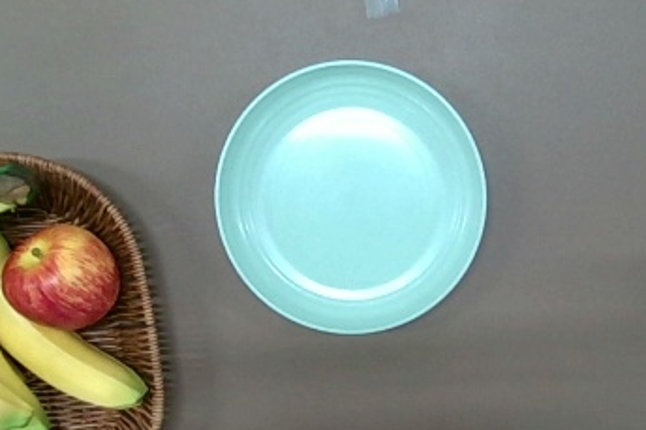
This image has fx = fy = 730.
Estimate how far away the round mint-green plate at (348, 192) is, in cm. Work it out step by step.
Physical size: about 19.9 cm
Edge pixels: (350, 61), (350, 333)
Size in the image = 333 - 61 = 272 px
Depth = focal length * physical size / size in the image = 730 * 19.9 / 272 = 53.4 cm
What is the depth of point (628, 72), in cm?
53.0
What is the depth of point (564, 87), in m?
0.53
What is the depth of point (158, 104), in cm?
55.0
